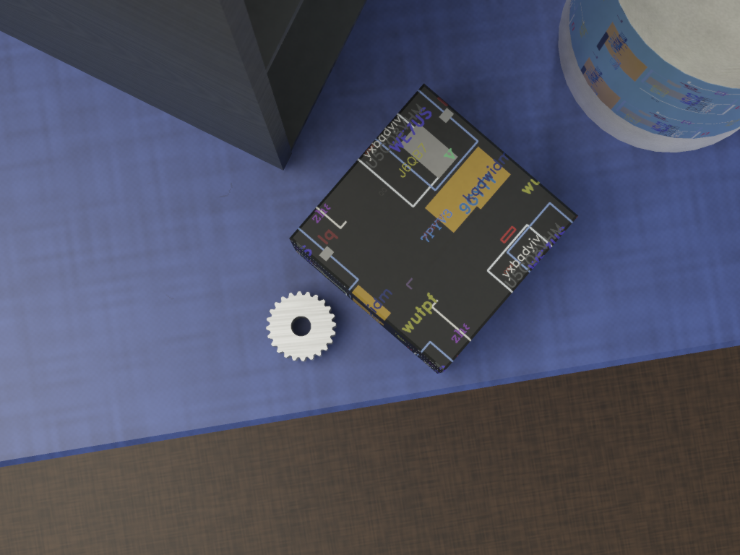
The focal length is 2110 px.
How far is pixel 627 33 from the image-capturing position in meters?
0.58

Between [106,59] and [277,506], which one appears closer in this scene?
[106,59]

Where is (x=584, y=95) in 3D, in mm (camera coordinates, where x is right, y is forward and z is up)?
(71, 696, 60)

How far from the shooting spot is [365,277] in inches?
25.65

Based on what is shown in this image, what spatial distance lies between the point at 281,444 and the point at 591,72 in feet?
2.87

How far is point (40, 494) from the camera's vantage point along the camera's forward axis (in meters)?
1.50

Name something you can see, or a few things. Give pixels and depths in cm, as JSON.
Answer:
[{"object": "box", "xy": [432, 229], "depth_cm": 65.2}]

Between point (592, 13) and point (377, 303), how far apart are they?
111mm

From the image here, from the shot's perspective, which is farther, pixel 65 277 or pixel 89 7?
pixel 65 277

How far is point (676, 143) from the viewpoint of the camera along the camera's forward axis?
0.69 m

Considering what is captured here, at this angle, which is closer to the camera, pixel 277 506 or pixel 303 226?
pixel 303 226

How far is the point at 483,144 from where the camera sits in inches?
25.74

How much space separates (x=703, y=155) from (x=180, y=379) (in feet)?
0.63

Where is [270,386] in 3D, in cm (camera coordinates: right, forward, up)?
(-3.3, 71.3, -3.7)

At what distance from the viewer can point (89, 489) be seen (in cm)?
150.4

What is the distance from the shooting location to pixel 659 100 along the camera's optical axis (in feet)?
2.03

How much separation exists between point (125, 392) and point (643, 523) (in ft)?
2.78

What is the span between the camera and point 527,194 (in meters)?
0.65
